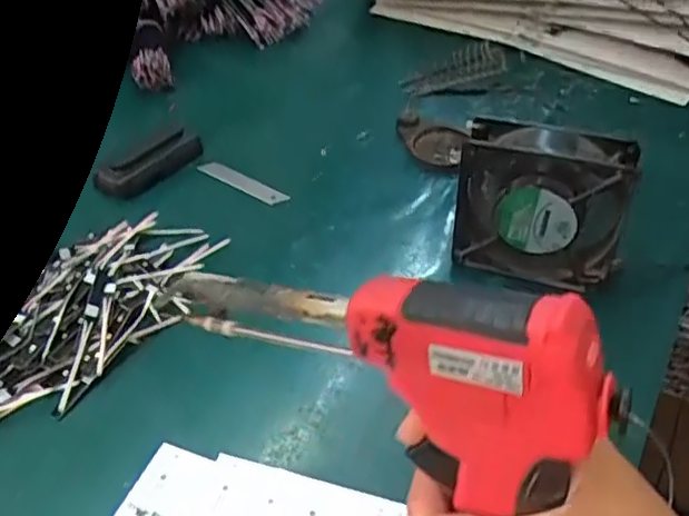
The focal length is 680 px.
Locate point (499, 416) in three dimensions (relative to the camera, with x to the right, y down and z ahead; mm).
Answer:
(52, 53, 228)

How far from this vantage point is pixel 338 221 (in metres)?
0.60

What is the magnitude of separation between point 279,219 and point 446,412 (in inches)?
14.94

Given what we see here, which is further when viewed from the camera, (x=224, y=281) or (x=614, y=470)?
(x=224, y=281)

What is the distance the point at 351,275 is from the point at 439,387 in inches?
13.45

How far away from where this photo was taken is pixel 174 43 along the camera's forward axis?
83.3 cm

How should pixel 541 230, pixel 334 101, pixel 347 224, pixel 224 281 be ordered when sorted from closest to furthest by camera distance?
pixel 224 281 < pixel 541 230 < pixel 347 224 < pixel 334 101

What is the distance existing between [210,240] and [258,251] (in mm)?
45

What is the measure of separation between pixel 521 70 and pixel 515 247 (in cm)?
34.2

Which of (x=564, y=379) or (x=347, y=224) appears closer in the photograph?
(x=564, y=379)

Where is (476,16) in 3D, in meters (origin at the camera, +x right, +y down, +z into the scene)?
(0.154, -0.282, 0.797)

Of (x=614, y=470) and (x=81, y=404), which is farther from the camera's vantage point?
(x=81, y=404)

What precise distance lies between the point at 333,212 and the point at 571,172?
0.21m

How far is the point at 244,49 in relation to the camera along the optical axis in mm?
827

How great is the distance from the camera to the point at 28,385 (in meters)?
0.47

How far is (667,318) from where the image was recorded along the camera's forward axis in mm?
547

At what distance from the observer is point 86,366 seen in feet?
1.57

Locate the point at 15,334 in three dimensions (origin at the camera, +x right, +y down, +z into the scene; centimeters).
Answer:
(-23.3, 5.4, 48.4)

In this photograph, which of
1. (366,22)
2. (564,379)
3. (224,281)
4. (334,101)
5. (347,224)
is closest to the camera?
(564,379)

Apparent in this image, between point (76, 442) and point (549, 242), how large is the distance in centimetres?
35.8

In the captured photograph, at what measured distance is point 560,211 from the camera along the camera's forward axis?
48.4 cm

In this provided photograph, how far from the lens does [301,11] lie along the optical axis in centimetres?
83.7

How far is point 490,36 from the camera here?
81.0 centimetres
